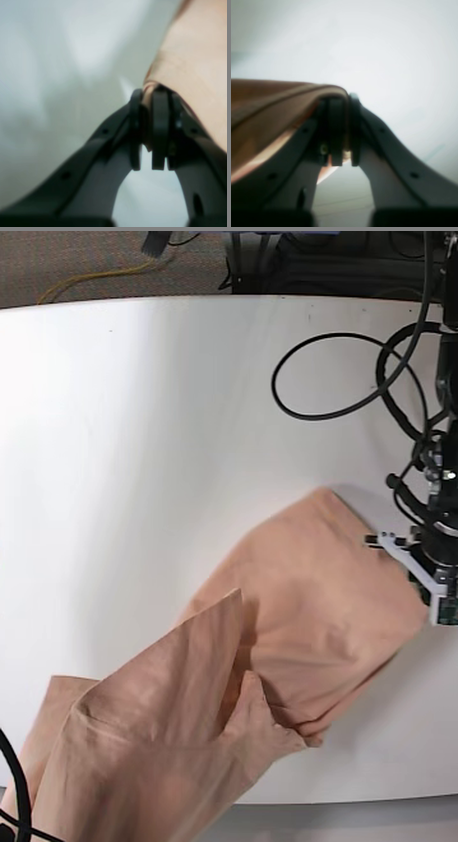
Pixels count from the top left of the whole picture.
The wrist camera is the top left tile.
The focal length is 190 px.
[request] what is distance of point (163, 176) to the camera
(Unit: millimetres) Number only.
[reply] 179
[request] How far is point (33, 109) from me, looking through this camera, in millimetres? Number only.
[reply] 265
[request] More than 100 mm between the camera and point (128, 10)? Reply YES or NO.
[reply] YES
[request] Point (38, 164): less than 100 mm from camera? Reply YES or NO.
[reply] NO
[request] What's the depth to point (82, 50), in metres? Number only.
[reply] 0.26
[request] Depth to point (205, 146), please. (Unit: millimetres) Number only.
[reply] 69
